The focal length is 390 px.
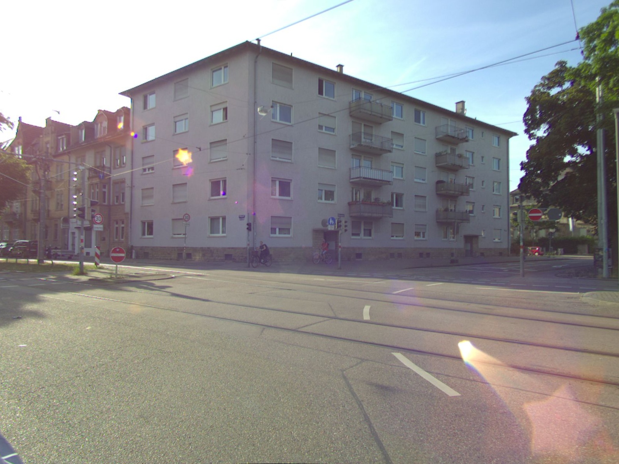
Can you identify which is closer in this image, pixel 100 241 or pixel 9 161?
pixel 9 161

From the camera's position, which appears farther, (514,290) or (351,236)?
(351,236)

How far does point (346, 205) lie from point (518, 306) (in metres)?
25.0

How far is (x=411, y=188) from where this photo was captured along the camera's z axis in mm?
39151

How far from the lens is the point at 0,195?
89.7 ft

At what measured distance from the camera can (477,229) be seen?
4638cm

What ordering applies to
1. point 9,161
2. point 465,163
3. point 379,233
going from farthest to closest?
point 465,163
point 379,233
point 9,161

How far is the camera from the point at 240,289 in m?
11.6

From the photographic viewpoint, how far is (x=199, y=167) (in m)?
30.5

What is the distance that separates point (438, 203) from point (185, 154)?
86.4 ft

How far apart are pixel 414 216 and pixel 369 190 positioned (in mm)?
6524

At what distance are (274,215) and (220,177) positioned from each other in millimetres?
5017

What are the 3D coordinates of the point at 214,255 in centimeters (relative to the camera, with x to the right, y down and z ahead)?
(-735, 172, 2932)

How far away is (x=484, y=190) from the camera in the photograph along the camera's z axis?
47.5 meters

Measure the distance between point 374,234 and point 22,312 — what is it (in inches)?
1208

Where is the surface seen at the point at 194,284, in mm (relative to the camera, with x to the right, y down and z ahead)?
(-3931, 1728, 13008)

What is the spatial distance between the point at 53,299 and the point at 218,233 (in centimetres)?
2080

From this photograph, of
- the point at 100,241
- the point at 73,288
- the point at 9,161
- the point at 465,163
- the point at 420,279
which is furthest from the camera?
the point at 465,163

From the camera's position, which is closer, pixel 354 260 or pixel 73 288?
pixel 73 288

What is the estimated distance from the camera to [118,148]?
122 ft

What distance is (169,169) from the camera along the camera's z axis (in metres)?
32.6

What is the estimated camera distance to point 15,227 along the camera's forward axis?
163 feet

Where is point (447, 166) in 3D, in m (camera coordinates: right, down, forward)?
(14.51, -6.75, 41.89)
